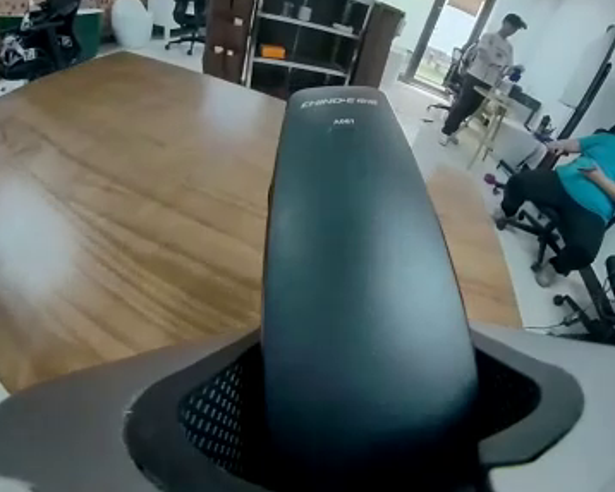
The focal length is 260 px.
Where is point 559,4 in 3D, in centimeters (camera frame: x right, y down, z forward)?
(330.1, -301.8, 145.8)

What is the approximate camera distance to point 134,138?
0.999ft

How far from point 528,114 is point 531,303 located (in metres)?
2.61

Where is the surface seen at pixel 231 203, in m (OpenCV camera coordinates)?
(-0.082, -0.043, 0.275)

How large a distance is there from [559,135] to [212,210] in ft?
8.95

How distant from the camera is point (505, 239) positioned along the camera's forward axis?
145.0 centimetres

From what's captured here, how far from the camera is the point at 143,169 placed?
276mm

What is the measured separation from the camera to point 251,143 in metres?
0.35

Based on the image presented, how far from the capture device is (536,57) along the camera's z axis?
2108 millimetres

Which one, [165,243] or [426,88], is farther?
[426,88]

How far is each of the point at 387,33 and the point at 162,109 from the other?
1.69 m

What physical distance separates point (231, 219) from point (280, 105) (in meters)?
0.30

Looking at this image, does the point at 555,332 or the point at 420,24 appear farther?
the point at 420,24

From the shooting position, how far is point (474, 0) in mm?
2199

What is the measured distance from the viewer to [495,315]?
0.25m

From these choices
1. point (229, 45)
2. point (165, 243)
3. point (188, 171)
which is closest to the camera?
point (165, 243)

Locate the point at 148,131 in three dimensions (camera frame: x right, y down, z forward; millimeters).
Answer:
(-229, -148, 319)

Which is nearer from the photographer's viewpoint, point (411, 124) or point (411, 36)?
point (411, 124)

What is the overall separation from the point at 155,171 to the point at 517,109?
3.64 metres

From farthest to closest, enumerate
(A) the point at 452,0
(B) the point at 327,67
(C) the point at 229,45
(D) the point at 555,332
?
(A) the point at 452,0 → (B) the point at 327,67 → (C) the point at 229,45 → (D) the point at 555,332

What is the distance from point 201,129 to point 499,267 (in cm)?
45.9

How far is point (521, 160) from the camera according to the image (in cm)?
218.3

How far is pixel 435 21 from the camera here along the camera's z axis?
2.64m
